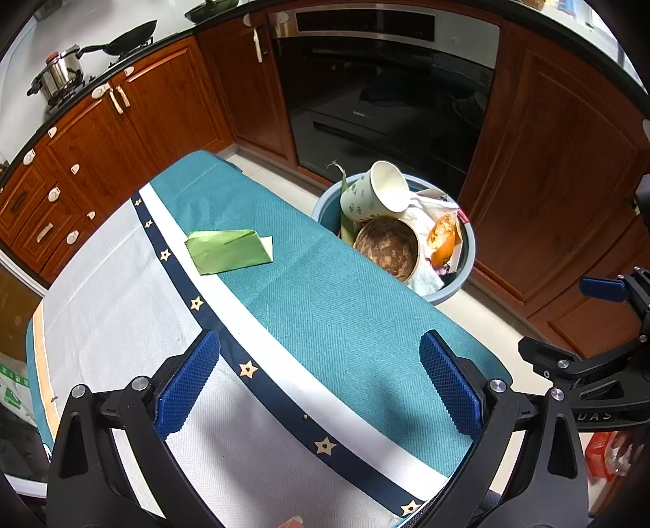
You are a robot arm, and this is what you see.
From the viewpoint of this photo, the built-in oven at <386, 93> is 446 mm away.
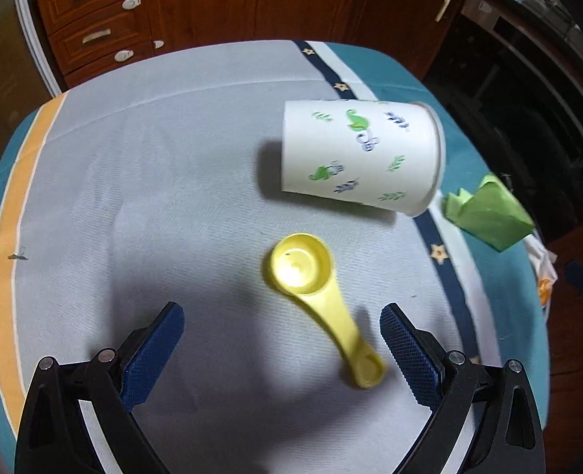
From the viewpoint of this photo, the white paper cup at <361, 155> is 109 mm away.
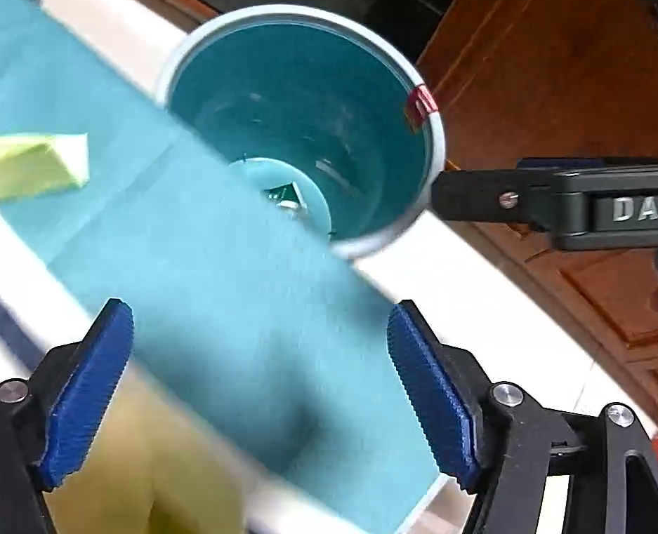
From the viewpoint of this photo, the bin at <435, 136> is 344 mm away.
